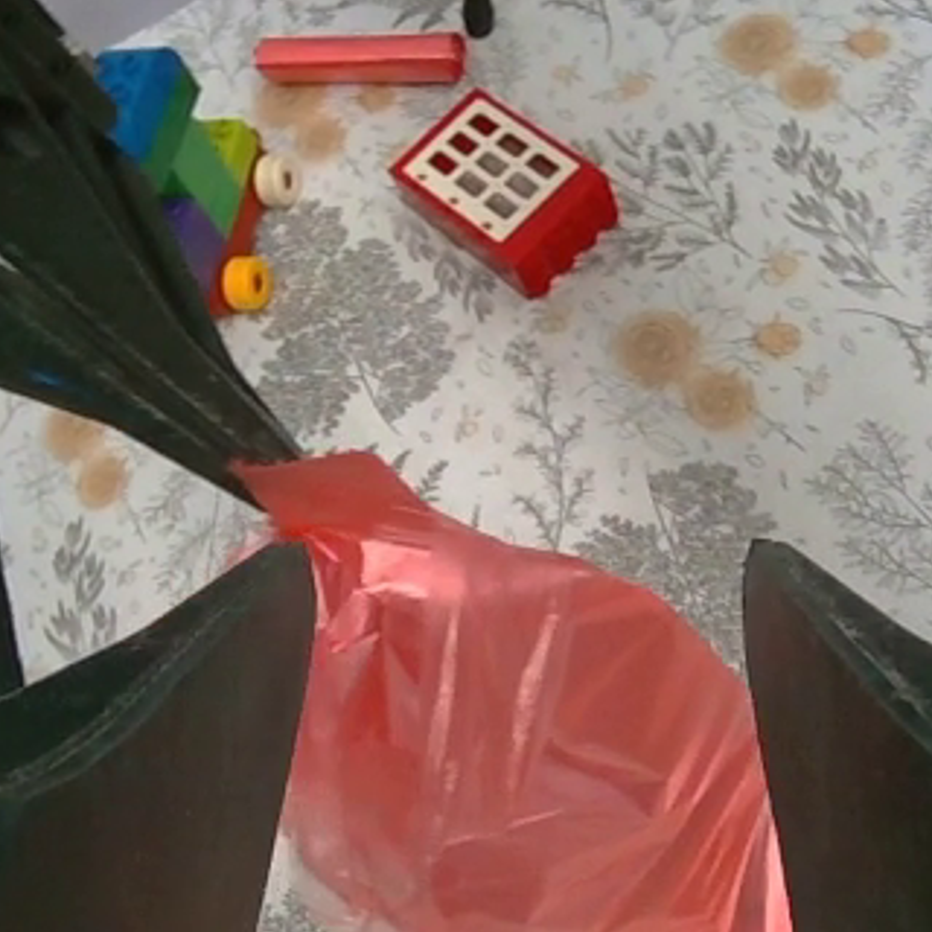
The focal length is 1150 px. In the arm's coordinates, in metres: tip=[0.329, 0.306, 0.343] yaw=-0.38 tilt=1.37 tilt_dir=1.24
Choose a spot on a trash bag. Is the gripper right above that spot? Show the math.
Trash bag: at (531, 799)
Where the gripper would land: (616, 694)
Gap right in the image ≈ -0.017 m
Gap up in the image ≈ -0.017 m
Image right, in the arm's axes = (cos(yaw), sin(yaw)) = (cos(-0.38), sin(-0.38)) = (0.929, -0.371)
Image up, in the arm's axes = (-sin(yaw), cos(yaw)) = (0.371, 0.929)
Move = gap right × image right + gap up × image up = -0.017 × (0.929, -0.371) + (-0.017) × (0.371, 0.929) = (-0.022, -0.009) m
New position = tip + move = (0.329, 0.306) + (-0.022, -0.009) = (0.307, 0.297) m
Distance to move = √((-0.022)² + (-0.009)²) = 0.024 m
Lined up (within 0.02 m)? 0.024 ≥ 0.02, so no
